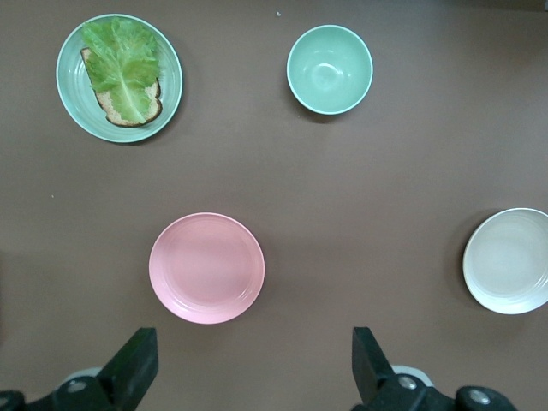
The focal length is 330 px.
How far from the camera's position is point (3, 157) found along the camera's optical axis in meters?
0.56

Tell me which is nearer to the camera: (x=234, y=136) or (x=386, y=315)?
(x=234, y=136)

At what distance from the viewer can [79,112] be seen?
544 mm

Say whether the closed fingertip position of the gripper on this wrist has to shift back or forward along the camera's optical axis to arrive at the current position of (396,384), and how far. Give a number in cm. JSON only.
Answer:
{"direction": "back", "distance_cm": 6.1}

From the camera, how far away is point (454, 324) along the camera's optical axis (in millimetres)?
625

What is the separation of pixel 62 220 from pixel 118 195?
109 mm

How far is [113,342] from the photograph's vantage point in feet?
1.99

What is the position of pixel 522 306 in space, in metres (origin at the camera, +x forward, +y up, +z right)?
(0.603, -0.179, 0.451)

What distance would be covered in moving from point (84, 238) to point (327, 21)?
1.848ft

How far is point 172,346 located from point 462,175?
0.61 metres

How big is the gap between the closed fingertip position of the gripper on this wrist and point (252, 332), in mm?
481

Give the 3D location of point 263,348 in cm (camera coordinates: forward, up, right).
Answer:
(61.8, -26.1, -2.5)

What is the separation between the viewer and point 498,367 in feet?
2.09

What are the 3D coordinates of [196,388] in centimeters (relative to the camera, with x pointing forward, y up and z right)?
(62.3, -33.9, -15.2)

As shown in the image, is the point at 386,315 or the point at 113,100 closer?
the point at 113,100

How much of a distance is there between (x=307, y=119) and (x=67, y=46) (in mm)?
409

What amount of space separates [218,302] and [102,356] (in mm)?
241

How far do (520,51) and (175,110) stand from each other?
1.966 ft

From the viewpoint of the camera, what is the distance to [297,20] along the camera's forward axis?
0.55 metres

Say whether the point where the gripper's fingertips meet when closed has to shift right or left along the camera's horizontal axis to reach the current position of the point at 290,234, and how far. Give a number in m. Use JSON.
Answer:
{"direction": "right", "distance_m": 0.035}

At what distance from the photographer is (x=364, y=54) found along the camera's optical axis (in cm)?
52.5

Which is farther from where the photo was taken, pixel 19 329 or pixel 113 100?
pixel 19 329

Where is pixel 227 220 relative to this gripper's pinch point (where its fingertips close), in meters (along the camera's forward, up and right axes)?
(0.410, 0.043, -0.075)

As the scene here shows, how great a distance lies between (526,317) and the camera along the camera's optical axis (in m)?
0.63

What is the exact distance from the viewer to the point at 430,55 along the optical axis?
56.7 centimetres
